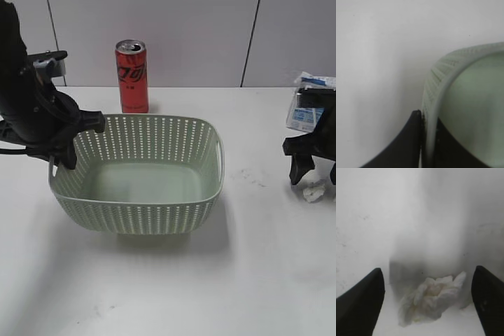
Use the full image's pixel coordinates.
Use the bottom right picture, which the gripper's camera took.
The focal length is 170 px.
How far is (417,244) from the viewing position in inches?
4.71

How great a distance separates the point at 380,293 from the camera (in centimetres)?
11.6

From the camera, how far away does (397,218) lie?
115 millimetres

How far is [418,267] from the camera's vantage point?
0.413 feet

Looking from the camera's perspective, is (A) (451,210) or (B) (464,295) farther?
(B) (464,295)

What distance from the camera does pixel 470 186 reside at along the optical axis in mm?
104

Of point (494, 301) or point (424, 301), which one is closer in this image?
point (494, 301)

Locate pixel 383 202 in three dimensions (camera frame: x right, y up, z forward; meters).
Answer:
(-0.023, 0.032, 0.112)

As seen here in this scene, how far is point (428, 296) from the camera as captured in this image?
5.06 inches

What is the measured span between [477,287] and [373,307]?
0.211ft

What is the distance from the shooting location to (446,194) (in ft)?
0.350

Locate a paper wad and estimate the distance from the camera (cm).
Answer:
(431, 299), 12.8 cm

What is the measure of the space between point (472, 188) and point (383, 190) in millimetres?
56

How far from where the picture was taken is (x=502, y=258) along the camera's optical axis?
4.64 inches

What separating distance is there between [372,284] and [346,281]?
0.142 feet

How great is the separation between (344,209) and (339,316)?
0.236 feet

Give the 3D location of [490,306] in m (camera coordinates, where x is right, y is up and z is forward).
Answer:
(0.037, -0.029, 0.091)
